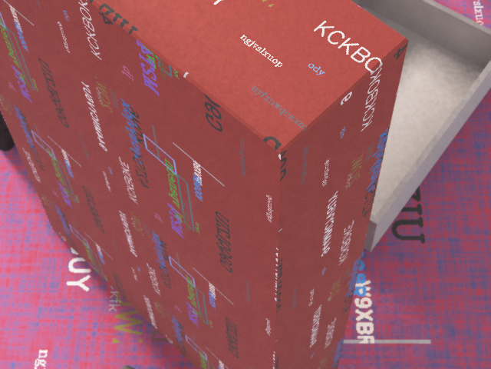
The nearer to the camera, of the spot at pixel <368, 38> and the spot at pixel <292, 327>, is the spot at pixel <368, 38>.
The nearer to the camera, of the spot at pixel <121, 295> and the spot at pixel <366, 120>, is the spot at pixel <366, 120>.
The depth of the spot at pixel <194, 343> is 479mm.
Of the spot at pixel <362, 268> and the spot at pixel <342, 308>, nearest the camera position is the spot at pixel <342, 308>.
